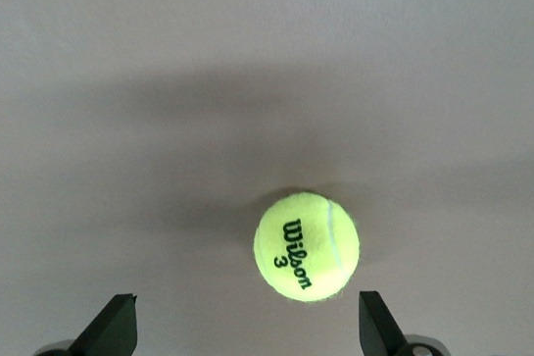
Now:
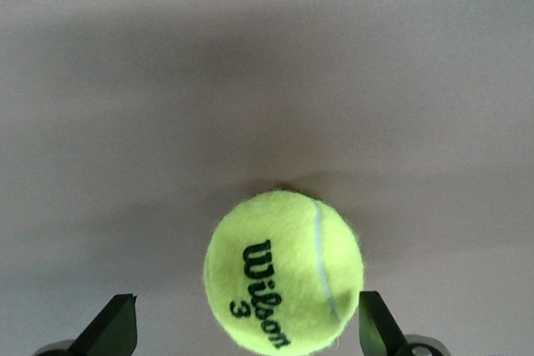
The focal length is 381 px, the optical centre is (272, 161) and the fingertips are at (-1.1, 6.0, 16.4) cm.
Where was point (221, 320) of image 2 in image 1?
[266, 273]
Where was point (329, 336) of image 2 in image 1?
[337, 286]
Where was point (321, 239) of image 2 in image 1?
[332, 220]
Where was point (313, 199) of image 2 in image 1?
[326, 198]
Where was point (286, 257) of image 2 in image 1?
[309, 229]
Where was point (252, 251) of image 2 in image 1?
[288, 225]
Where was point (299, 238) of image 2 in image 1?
[317, 218]
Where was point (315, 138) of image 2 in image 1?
[329, 157]
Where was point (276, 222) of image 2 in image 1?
[303, 209]
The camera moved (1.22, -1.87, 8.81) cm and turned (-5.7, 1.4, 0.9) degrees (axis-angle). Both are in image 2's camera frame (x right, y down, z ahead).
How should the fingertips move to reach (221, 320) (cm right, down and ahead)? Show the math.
Match in image 1: (266, 273)
Lens distortion: small
Corrected for the turn = (266, 273) rotated by (5.7, -1.4, -0.9) degrees = (258, 233)
Disparity in y = 233 - 320 = -87 px
Pixels from centre = 233 - 161 = 72 px
Depth = (focal length * move down - pixels from centre * move ahead) / disparity = (381 * (-1.87) - 72 * 8.81) / (-87) = (-712.47 - 634.32) / (-87) = -1346.79 / (-87) = 15.5 cm
Right of the camera = (x - centre x) * depth / focal length = (221 - 272) * 15.5 / 381 = -2.1 cm
Down from the camera = (y - centre y) * depth / focal length = (320 - 161) * 15.5 / 381 = 6.5 cm
From the fingertips = (right, down, depth) - fingertips = (-2.1, 6.5, 15.5) - (-1.1, 6.0, 16.4) = (-1.0, 0.5, -0.9) cm
Between the fingers? yes
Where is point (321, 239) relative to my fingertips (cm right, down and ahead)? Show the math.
Match in image 1: (332, 220)
Lens distortion: small
Corrected for the turn = (332, 220) rotated by (5.7, -1.4, -0.9) degrees = (323, 181)
Disparity in y = 181 - 239 = -58 px
Pixels from centre = 181 - 161 = 20 px
Depth = (focal length * move down - pixels from centre * move ahead) / disparity = (381 * (-1.87) - 20 * 8.81) / (-58) = (-712.47 - 176.2) / (-58) = -888.67 / (-58) = 15.3 cm
Right of the camera = (x - centre x) * depth / focal length = (321 - 272) * 15.3 / 381 = 2.0 cm
Down from the camera = (y - centre y) * depth / focal length = (239 - 161) * 15.3 / 381 = 3.1 cm
From the fingertips = (right, down, depth) - fingertips = (2.0, 3.1, 15.3) - (-1.1, 6.0, 16.4) = (3.1, -2.9, -1.1) cm
Between the fingers? no
